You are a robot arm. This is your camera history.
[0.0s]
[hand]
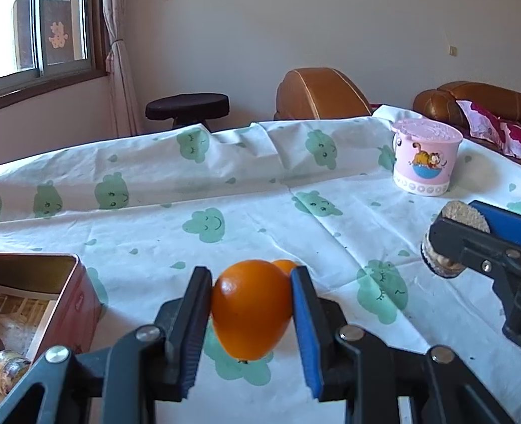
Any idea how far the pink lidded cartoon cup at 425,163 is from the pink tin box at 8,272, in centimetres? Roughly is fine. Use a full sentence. The real-world distance between the pink lidded cartoon cup at 425,163 and the pink tin box at 8,272 is approximately 47 centimetres.
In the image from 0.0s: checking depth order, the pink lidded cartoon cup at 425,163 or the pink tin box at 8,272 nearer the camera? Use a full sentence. Of the pink lidded cartoon cup at 425,163 and the pink tin box at 8,272, the lower depth value goes to the pink tin box.
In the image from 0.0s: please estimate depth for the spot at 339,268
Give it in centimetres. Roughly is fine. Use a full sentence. The range from the camera to the spot at 339,268 is 25 centimetres.
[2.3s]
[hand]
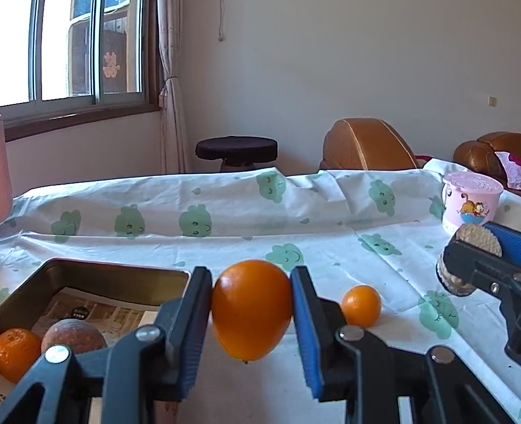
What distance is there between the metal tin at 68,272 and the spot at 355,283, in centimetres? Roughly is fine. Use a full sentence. Taking depth into account, the metal tin at 68,272 and the spot at 355,283 are 29 centimetres apart.
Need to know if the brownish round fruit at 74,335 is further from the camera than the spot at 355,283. no
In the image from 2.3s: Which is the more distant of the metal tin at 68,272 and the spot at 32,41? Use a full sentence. Between the spot at 32,41 and the metal tin at 68,272, the one that lies farther from the camera is the spot at 32,41.
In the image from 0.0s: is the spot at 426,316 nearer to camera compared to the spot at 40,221 yes
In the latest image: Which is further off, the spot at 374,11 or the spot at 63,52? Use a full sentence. Looking at the spot at 374,11 and the spot at 63,52, the one further back is the spot at 374,11.
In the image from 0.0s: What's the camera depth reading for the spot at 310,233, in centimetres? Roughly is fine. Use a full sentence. The spot at 310,233 lies at roughly 30 centimetres from the camera.
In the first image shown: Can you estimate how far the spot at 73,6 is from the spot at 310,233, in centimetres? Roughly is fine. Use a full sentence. The distance of the spot at 310,233 from the spot at 73,6 is about 236 centimetres.
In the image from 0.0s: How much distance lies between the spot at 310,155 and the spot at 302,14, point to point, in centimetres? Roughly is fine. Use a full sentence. The direct distance between the spot at 310,155 and the spot at 302,14 works out to 221 centimetres.
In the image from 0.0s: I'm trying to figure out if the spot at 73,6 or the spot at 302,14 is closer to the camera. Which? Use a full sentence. Between the spot at 302,14 and the spot at 73,6, the nearer to the camera turns out to be the spot at 73,6.
